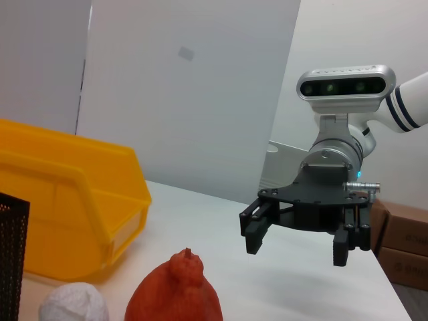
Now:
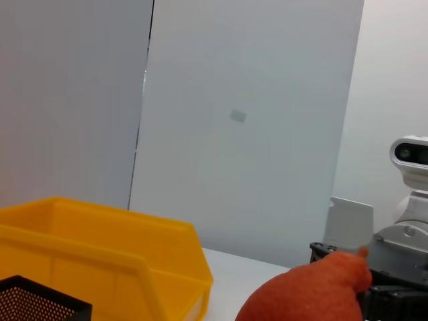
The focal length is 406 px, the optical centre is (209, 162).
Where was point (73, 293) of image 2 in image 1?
hidden
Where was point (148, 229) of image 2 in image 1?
[90, 152]
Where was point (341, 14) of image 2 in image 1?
out of view
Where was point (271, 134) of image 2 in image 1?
[218, 74]
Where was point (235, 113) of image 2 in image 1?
[183, 50]
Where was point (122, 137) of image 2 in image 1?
[66, 67]
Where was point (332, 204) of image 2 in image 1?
[277, 149]
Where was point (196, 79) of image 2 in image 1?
[144, 13]
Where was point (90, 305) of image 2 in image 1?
[27, 202]
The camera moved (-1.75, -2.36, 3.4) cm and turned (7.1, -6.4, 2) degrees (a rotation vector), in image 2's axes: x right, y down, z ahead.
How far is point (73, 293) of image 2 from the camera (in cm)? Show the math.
Same point in image 1: hidden, so can't triangulate
Depth by eye ~ 36.9 cm
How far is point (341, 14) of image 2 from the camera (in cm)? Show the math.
Same point in image 1: out of view, so can't triangulate
Depth by eye ~ 79.1 cm
